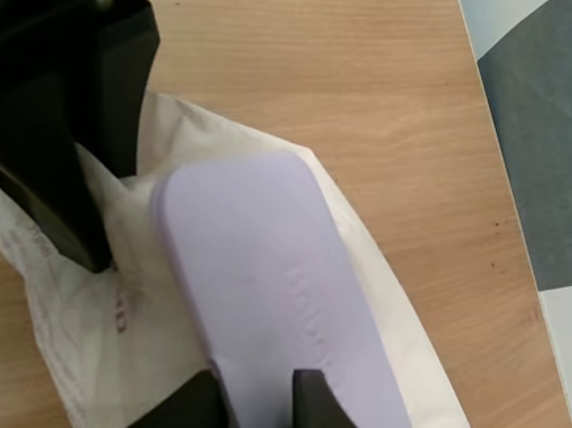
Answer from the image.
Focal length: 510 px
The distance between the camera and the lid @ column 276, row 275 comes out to 135 millimeters.
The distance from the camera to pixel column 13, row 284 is 184 millimeters.
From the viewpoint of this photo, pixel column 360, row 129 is 268 millimeters away.
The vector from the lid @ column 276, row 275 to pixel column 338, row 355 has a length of 28 millimeters.
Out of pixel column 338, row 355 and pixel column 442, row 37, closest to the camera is pixel column 338, row 355.
